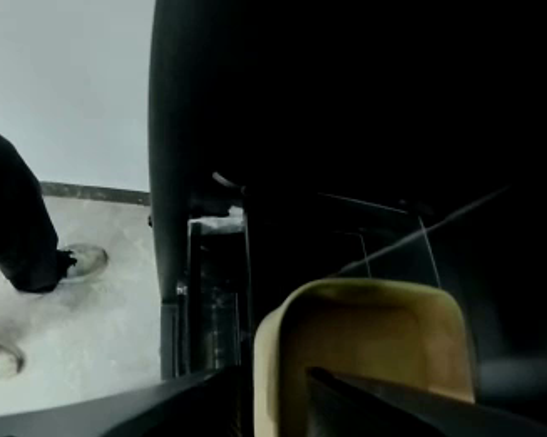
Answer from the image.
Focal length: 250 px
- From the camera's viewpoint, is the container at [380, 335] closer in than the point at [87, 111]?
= yes
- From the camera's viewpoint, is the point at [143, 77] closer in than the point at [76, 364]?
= yes
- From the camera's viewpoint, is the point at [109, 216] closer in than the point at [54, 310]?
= no
